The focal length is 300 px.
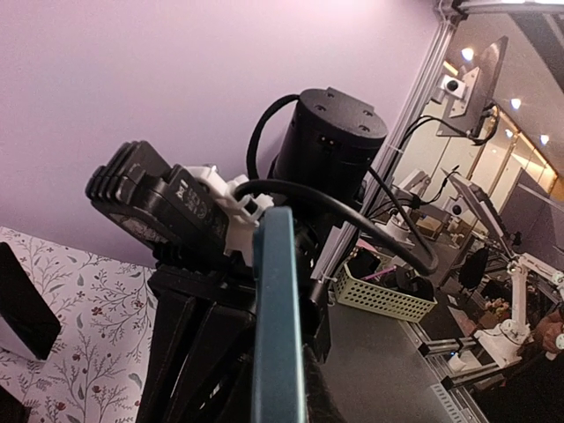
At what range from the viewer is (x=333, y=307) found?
67.4 cm

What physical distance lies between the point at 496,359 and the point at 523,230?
3143 millimetres

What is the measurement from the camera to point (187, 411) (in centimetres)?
10.4

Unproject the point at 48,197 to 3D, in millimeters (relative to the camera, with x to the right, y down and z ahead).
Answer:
(-471, -19, 492)

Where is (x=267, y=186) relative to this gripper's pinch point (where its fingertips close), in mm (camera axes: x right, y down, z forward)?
(-5, -60, 19)

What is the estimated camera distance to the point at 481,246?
2867 millimetres

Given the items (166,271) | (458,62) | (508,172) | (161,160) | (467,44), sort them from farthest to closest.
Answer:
(508,172) → (458,62) → (467,44) → (166,271) → (161,160)

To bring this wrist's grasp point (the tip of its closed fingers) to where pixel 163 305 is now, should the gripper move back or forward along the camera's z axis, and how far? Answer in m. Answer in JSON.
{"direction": "forward", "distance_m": 0.044}

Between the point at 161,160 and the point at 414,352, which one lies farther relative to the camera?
the point at 414,352

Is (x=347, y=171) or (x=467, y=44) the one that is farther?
(x=467, y=44)

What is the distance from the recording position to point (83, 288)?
0.426 meters

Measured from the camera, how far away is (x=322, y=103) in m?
0.166

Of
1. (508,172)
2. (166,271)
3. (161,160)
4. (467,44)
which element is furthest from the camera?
(508,172)

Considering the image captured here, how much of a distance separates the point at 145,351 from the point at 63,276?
20.6 cm

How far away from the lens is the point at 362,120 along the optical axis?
0.548ft

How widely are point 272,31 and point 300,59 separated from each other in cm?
7.2

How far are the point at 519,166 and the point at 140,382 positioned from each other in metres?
4.511

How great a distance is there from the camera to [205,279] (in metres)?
0.145

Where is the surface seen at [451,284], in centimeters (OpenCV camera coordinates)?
(202.5, 90.4, 306.0)

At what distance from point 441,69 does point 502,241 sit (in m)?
0.376

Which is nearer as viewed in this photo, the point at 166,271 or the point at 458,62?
the point at 166,271

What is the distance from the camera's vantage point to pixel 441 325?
237.1 cm

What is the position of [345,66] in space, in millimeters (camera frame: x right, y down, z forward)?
(128, -269, 523)

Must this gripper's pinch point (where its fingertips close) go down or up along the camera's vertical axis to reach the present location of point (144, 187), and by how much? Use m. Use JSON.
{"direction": "up", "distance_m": 0.058}

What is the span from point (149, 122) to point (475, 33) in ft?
2.184

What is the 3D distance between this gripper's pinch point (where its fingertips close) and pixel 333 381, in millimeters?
458

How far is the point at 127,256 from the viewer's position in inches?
23.09
